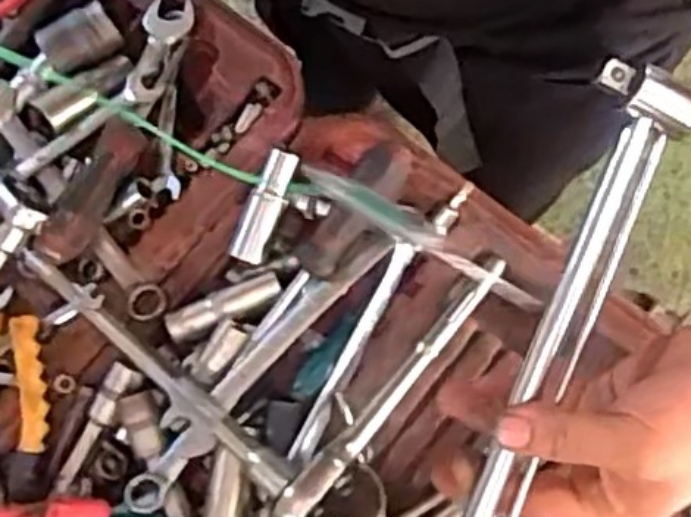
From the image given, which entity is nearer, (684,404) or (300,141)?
(684,404)

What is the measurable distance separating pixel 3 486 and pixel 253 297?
0.625 ft

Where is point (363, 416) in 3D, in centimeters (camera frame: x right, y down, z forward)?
(1.3, 9.6, 57.4)

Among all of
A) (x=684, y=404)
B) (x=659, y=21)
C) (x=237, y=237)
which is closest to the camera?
(x=684, y=404)

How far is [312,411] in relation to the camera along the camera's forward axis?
591 millimetres

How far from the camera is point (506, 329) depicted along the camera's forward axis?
628 millimetres

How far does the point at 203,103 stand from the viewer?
67.5cm

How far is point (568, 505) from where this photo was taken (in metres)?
0.43

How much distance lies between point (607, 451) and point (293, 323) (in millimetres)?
261

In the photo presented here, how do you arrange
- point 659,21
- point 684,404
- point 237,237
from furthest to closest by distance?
point 237,237 → point 659,21 → point 684,404

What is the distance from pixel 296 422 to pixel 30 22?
1.147ft

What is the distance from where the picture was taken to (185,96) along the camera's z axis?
67.8 cm

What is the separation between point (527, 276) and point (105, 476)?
0.30 m

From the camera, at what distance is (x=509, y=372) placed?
60.9 centimetres

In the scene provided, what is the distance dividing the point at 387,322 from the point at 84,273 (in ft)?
0.67

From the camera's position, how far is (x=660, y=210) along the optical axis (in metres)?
1.39

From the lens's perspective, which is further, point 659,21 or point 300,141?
point 300,141

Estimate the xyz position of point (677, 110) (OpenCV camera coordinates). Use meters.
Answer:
(0.155, -0.069, 0.411)

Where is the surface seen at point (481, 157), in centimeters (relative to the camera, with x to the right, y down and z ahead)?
(11.0, -8.1, 71.9)

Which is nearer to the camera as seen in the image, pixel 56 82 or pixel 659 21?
pixel 659 21

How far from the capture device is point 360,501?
581 millimetres

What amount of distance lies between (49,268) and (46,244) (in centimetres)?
2.1

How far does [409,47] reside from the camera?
524 millimetres
